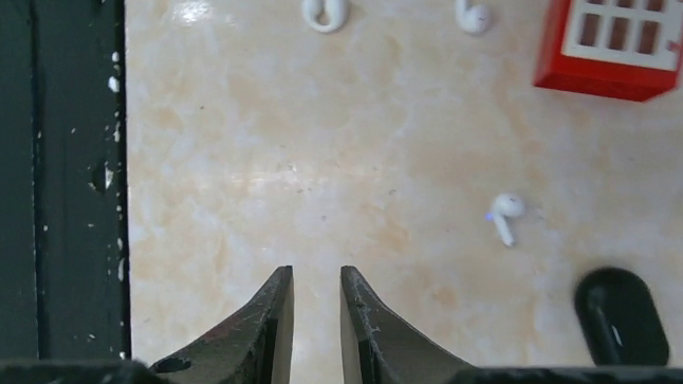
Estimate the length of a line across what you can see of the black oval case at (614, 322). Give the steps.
Physical size ≈ 3.9 cm
Edges: (584, 333), (656, 308)
Apparent size = √((656 − 584)² + (333 − 308)²) = 76 px
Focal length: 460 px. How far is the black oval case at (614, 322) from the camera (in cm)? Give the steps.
Depth = focal length × physical size / apparent size = 460 × 3.9 / 76 = 23.6 cm
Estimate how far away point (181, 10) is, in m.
0.30
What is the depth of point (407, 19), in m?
0.28
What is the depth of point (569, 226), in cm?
26.9
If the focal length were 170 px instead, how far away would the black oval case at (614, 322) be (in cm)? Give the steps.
Depth = focal length × physical size / apparent size = 170 × 3.9 / 76 = 8.7 cm
